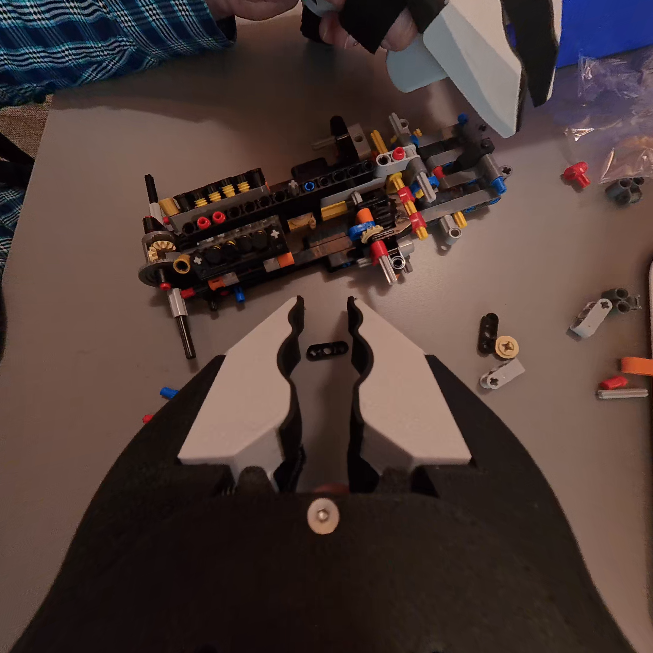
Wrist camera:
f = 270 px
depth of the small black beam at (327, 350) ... 15.7 centimeters.
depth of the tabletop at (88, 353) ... 16.2 centimeters.
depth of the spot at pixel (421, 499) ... 5.2 centimeters.
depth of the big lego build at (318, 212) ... 15.8 centimeters.
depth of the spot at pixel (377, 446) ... 7.0 centimeters.
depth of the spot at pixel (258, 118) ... 18.8 centimeters.
